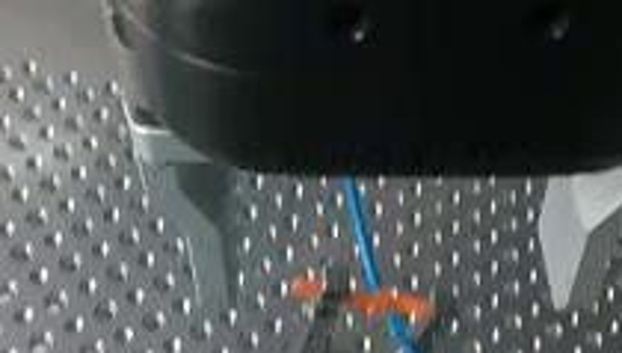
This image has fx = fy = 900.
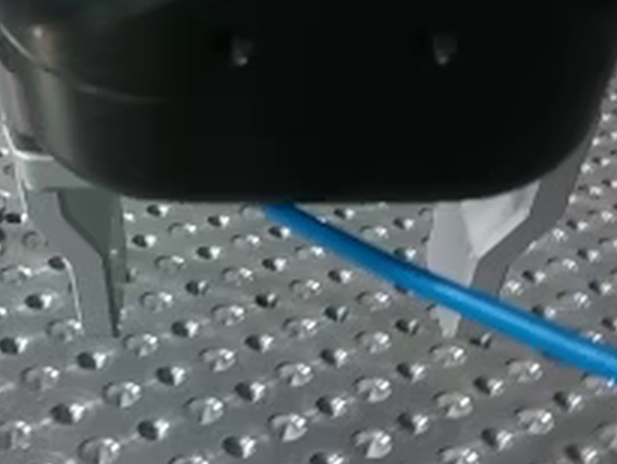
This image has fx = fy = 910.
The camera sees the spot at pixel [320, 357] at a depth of 0.24 m.
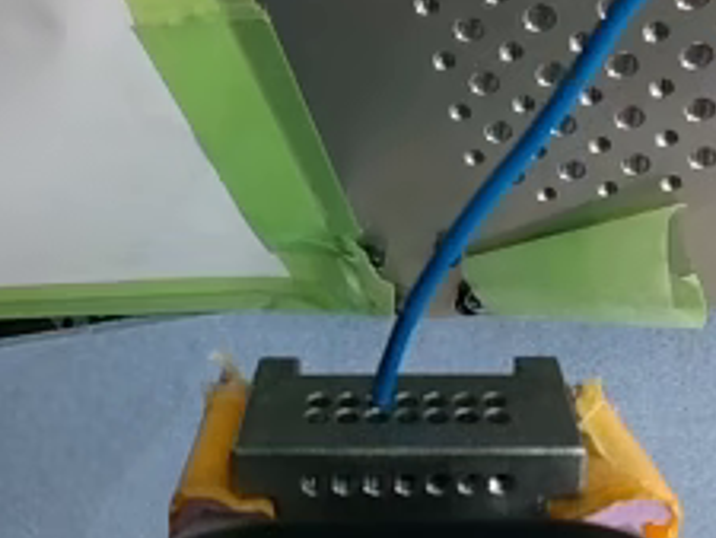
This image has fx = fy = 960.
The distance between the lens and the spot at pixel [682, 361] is 0.43 m.
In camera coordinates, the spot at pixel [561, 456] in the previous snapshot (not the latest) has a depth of 0.22 m.
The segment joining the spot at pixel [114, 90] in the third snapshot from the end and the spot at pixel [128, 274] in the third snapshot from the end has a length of 0.11 m.
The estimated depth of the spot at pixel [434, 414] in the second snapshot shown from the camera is 0.23 m.
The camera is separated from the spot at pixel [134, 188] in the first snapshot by 0.42 m.
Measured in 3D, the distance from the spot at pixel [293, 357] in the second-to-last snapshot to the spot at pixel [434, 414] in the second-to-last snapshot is 0.04 m.
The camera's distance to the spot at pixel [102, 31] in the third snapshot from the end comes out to 0.48 m.
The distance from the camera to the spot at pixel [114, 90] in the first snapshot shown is 0.46 m.
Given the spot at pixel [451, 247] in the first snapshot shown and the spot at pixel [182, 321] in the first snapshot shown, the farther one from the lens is the spot at pixel [451, 247] in the first snapshot shown.
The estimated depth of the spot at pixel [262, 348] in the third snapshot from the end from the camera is 0.37 m.
